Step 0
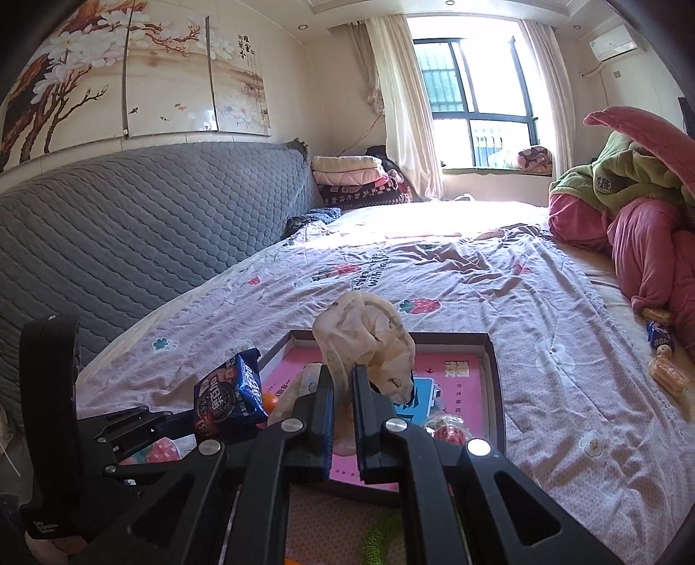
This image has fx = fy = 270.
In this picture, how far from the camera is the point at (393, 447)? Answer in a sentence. In this image, the depth of the point at (393, 447) is roughly 2.8 in.
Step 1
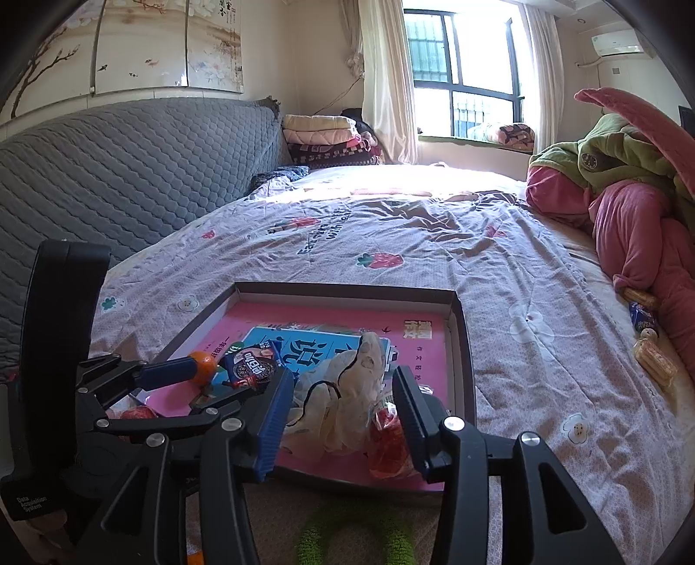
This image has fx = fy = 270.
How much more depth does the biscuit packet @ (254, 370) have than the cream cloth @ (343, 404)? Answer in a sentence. Along the optical axis, the biscuit packet @ (254, 370) is offset behind the cream cloth @ (343, 404) by 2.4 in.
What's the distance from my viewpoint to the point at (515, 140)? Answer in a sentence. The camera sees the point at (515, 140) at a depth of 75.1 in.
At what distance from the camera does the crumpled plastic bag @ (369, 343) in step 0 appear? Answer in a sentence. The camera sees the crumpled plastic bag @ (369, 343) in step 0 at a depth of 5.0 in.
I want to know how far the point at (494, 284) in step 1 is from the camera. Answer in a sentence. The point at (494, 284) in step 1 is at a depth of 13.5 in.
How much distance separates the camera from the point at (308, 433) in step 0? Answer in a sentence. From where the picture was taken, the point at (308, 433) in step 0 is about 3.0 in away.
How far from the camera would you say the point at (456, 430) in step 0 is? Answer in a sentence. The point at (456, 430) in step 0 has a depth from the camera of 6.9 in.
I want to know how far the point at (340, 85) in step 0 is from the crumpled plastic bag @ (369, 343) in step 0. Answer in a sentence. Between the point at (340, 85) in step 0 and the crumpled plastic bag @ (369, 343) in step 0, the distance is 121.5 in.
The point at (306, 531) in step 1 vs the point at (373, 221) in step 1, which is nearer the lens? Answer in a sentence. The point at (306, 531) in step 1 and the point at (373, 221) in step 1 differ in depth, and the closer of them is the point at (306, 531) in step 1.
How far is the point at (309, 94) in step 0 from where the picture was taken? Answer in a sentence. Relative to the camera, the point at (309, 94) in step 0 sits at a depth of 84.0 in.
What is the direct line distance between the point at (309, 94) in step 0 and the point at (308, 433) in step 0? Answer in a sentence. Measured in 3D, the distance from the point at (309, 94) in step 0 to the point at (308, 433) in step 0 is 120.0 in.
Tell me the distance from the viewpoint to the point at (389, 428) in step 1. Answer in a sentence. Along the camera's viewing axis, the point at (389, 428) in step 1 is 5.2 in out.
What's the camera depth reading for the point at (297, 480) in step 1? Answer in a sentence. From the lens, the point at (297, 480) in step 1 is about 5.6 in away.
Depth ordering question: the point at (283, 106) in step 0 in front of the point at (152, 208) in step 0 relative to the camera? Nope.
